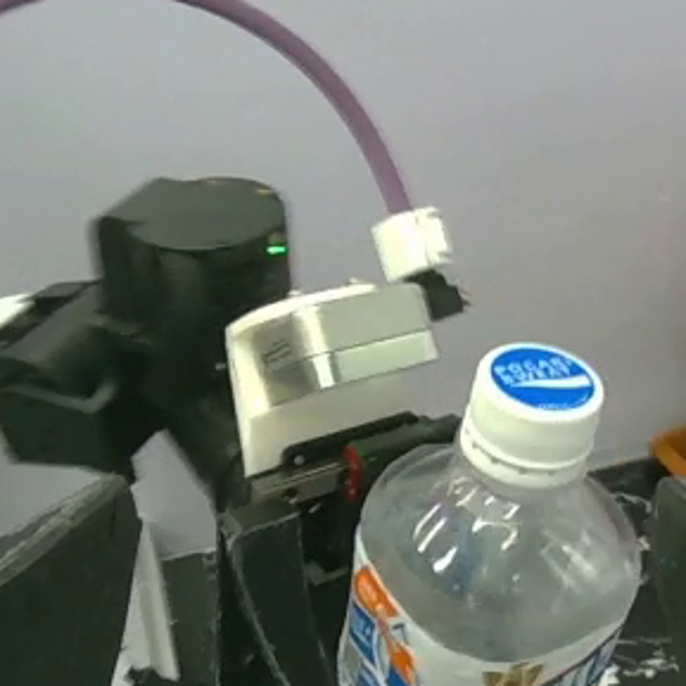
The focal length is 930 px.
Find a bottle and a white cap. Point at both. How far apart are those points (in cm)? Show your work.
Bottle: at (494, 580), depth ≈ 21.6 cm
White cap: at (537, 397), depth ≈ 20.5 cm
Difference across the image ≈ 4.3 cm
Depth difference = 21.6 - 20.5 = 1.1 cm
Total distance = √(difference across the image² + depth difference²) = √(4.3² + 1.1²) = 4.4 cm
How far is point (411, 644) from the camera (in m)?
0.22
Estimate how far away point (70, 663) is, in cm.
11.7
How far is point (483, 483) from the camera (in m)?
0.22
